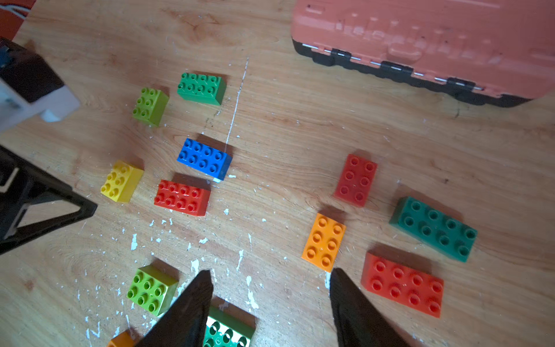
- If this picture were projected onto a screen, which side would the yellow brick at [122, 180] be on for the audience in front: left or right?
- left
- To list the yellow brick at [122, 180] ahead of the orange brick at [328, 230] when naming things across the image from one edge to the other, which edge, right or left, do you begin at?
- left
